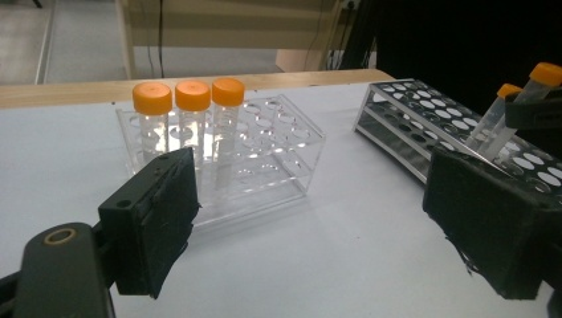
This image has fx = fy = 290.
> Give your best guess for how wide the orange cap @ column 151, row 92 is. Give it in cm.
2.0cm
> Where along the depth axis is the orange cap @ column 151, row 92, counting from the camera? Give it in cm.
15.9cm
